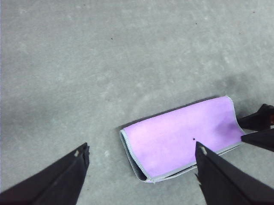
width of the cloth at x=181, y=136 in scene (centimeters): 10.7
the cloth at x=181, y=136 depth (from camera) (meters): 0.367
